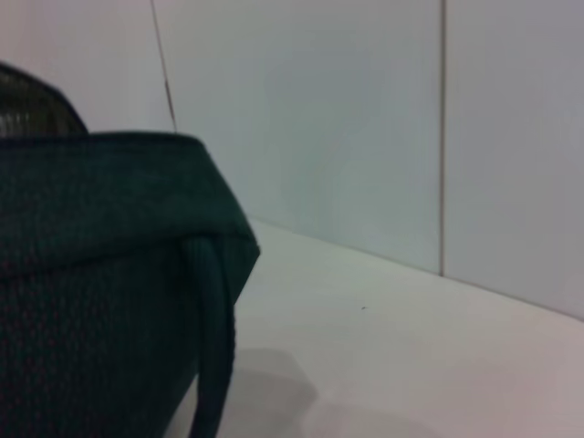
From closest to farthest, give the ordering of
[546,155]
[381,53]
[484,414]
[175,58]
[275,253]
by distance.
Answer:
[484,414]
[546,155]
[381,53]
[275,253]
[175,58]

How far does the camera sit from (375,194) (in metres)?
0.46

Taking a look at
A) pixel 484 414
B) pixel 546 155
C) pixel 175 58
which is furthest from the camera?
pixel 175 58

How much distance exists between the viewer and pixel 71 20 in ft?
2.41

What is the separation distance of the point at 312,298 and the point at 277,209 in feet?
0.51

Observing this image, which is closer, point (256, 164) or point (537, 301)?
point (537, 301)

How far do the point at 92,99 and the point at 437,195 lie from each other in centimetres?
54.5

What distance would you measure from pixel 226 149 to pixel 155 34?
0.15 m

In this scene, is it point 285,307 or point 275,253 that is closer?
point 285,307

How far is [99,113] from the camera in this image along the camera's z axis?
0.77m

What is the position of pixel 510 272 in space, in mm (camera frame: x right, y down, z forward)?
(149, 36, 390)

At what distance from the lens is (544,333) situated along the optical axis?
357mm

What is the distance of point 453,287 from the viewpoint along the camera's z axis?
41.8cm

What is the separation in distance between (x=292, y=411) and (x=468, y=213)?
0.628ft

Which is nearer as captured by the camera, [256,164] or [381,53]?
[381,53]

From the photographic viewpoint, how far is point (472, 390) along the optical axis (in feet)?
1.02

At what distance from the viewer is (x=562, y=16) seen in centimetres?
31.3

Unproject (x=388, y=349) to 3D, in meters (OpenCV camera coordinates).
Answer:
(0.057, 0.082, 0.352)

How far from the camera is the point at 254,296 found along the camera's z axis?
0.43 meters

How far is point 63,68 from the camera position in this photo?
0.80 m

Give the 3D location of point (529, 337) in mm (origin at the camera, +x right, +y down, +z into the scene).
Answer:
(147, 74, 355)

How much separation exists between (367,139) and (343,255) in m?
0.11

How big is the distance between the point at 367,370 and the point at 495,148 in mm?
167
